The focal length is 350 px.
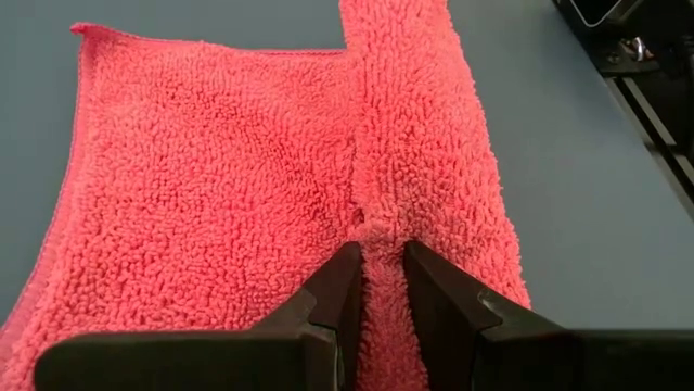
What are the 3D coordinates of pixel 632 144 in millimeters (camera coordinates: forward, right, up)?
(163, 133, 25)

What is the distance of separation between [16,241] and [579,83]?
24.7 centimetres

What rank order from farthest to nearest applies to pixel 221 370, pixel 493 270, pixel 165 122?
1. pixel 165 122
2. pixel 493 270
3. pixel 221 370

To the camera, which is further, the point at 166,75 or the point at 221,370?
the point at 166,75

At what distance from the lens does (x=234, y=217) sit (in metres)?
0.12

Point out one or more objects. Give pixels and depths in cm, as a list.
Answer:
- towel [378,222]: 10.6 cm

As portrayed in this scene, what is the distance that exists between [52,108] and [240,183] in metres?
0.08

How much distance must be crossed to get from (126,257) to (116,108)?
64mm

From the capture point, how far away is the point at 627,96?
17.9 centimetres

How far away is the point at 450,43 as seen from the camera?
0.420 feet

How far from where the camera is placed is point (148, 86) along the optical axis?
0.14 m

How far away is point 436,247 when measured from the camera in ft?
0.34

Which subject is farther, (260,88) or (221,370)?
(260,88)

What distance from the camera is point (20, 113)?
0.13m

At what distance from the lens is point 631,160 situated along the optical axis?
158 mm

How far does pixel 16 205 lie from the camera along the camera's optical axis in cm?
11.5

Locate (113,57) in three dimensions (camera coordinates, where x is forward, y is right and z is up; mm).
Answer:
(147, -100, 60)

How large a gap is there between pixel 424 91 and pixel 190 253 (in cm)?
9.3
